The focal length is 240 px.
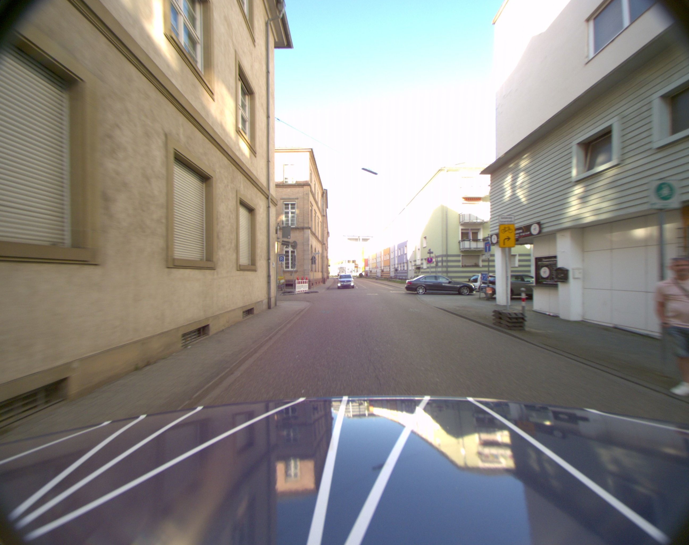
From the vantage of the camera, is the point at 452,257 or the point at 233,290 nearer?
the point at 233,290

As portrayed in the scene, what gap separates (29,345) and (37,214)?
56.1 inches

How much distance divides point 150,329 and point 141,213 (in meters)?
1.89

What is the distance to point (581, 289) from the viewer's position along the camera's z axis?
761cm

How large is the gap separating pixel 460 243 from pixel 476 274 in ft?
11.9

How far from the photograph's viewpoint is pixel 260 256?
942cm

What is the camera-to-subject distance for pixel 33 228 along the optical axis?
2.66m

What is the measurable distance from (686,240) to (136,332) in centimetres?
1086

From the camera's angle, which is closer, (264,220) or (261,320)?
(261,320)

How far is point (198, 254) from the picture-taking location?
18.6 feet

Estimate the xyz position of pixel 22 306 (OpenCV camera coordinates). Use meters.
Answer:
(-3.24, 0.31, 2.42)

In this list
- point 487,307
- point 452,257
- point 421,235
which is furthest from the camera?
point 421,235

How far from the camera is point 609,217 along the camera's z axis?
20.6 feet

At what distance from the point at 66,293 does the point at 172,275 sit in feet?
5.67

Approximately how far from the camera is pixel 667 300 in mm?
3076

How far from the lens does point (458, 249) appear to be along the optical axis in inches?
992

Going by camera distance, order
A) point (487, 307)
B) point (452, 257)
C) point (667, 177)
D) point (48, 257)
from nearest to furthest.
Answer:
point (48, 257) < point (667, 177) < point (487, 307) < point (452, 257)

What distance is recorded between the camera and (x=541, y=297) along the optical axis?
9.25 meters

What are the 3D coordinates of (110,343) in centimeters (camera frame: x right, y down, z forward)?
(-325, 94, 334)

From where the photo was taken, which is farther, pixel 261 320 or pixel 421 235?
pixel 421 235

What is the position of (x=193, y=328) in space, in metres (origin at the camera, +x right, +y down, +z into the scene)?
(-3.26, 1.14, 5.16)

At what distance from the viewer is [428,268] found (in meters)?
29.4

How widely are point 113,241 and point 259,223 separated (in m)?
6.08
